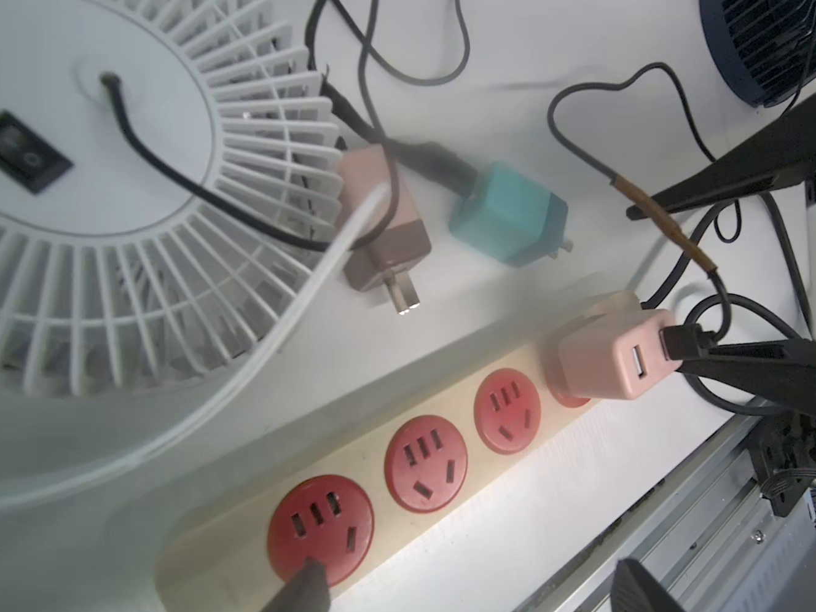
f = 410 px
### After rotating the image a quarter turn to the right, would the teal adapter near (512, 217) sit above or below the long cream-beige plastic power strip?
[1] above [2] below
2

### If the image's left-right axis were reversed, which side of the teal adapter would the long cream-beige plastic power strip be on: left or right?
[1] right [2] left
1

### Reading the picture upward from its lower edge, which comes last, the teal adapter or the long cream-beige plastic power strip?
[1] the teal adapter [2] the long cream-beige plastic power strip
1

